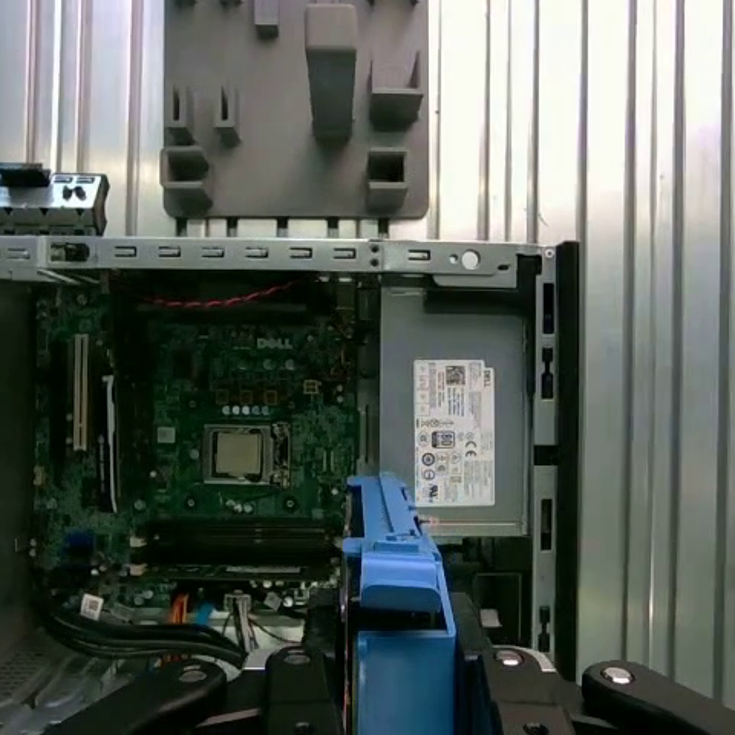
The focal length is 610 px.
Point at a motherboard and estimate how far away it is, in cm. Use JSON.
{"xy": [225, 444], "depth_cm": 45.2}
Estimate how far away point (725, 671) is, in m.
0.486
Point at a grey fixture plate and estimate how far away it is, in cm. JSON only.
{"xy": [296, 107], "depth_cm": 47.3}
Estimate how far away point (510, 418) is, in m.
0.322
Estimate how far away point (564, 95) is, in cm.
48.6
